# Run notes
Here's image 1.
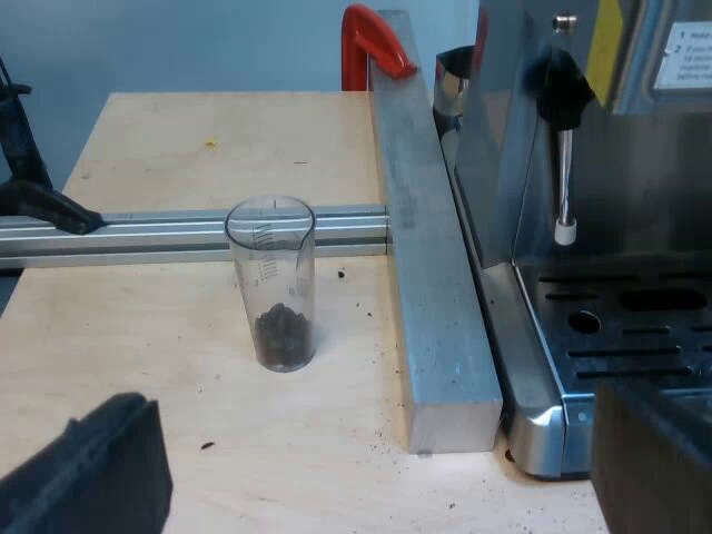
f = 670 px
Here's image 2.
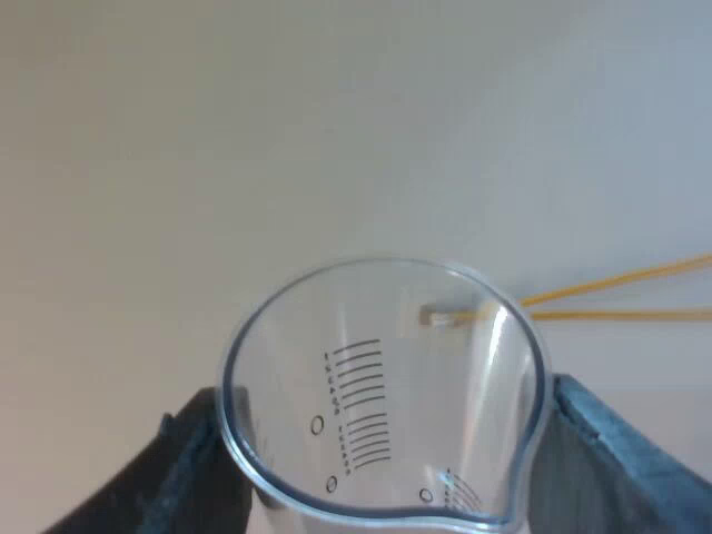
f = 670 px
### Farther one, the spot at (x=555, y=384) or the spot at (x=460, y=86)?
spot at (x=460, y=86)

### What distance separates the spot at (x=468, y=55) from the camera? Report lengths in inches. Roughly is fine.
40

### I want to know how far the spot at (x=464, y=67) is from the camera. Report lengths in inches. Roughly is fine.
40

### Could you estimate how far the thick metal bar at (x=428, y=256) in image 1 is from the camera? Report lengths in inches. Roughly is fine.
18

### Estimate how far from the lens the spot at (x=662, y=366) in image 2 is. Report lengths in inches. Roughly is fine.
40

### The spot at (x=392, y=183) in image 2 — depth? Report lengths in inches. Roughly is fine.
40

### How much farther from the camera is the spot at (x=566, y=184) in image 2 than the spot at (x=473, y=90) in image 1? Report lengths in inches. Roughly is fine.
22

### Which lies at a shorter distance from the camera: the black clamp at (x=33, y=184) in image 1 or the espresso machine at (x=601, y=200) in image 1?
espresso machine

